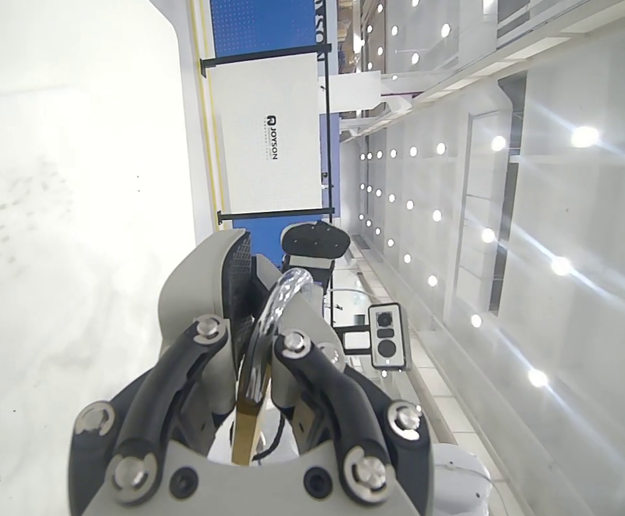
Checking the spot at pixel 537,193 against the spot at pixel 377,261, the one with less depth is the spot at pixel 537,193.
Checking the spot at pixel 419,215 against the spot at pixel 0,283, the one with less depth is the spot at pixel 0,283.
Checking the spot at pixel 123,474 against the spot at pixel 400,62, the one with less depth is the spot at pixel 123,474.
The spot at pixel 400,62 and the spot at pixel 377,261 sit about 3.91 metres from each other.
